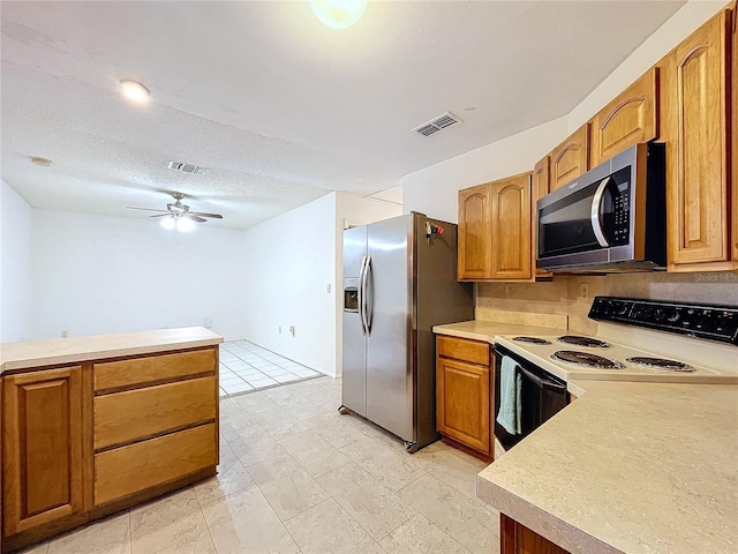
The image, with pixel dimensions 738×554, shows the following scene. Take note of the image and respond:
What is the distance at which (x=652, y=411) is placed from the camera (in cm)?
94

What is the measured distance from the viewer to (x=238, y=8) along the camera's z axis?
1339 mm

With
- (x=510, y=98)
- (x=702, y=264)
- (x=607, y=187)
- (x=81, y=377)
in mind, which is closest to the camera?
(x=702, y=264)

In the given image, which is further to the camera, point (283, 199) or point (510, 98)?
point (283, 199)

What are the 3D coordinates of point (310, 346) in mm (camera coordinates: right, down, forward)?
(-842, 1009, 4574)

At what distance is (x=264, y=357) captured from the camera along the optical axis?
5219mm

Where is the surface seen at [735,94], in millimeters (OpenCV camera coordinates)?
(1161, -580, 1003)

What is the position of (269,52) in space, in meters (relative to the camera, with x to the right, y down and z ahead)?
(-0.51, -1.14, 1.60)

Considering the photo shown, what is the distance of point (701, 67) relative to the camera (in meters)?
1.09

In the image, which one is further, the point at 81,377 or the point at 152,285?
the point at 152,285

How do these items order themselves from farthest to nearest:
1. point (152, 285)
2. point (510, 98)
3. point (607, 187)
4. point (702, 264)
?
1. point (152, 285)
2. point (510, 98)
3. point (607, 187)
4. point (702, 264)

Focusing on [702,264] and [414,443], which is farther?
[414,443]

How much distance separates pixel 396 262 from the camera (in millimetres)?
2465

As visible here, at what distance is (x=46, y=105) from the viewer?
81.4 inches

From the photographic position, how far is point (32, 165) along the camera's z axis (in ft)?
10.3

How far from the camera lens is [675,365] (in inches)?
52.3

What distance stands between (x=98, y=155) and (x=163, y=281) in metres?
3.43

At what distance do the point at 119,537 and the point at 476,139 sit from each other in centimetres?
339

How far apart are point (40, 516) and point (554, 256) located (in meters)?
2.93

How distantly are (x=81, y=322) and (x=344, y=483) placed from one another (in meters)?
5.55

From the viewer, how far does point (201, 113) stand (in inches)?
85.5

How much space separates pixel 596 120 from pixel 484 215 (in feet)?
3.15

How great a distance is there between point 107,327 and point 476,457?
239 inches
